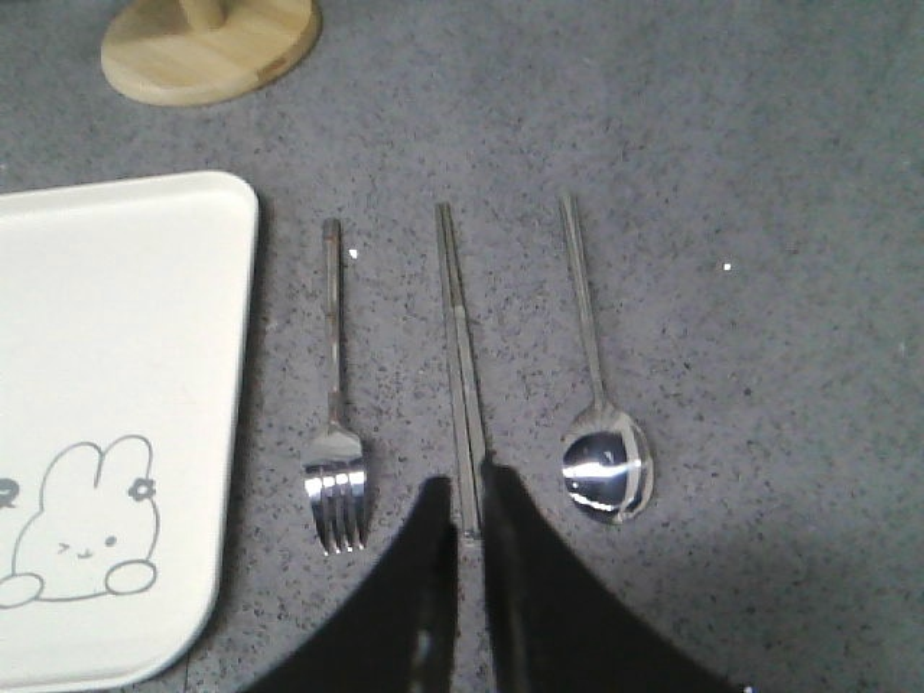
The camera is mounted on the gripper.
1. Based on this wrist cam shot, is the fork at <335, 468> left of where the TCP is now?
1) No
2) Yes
2) Yes
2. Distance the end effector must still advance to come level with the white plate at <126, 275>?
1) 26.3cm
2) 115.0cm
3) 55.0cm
1) 26.3cm
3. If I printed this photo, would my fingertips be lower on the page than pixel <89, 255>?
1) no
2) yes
2) yes
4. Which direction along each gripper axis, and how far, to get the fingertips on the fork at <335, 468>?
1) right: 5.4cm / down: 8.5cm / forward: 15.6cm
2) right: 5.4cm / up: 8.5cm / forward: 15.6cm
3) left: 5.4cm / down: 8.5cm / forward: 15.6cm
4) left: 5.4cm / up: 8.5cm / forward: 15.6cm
3) left: 5.4cm / down: 8.5cm / forward: 15.6cm
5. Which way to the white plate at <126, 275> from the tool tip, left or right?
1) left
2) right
1) left
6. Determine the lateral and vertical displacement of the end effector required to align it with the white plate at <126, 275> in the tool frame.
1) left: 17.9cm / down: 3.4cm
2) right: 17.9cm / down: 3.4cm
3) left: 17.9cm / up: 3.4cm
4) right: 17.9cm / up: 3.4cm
1) left: 17.9cm / down: 3.4cm
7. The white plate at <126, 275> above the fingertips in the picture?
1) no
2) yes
2) yes
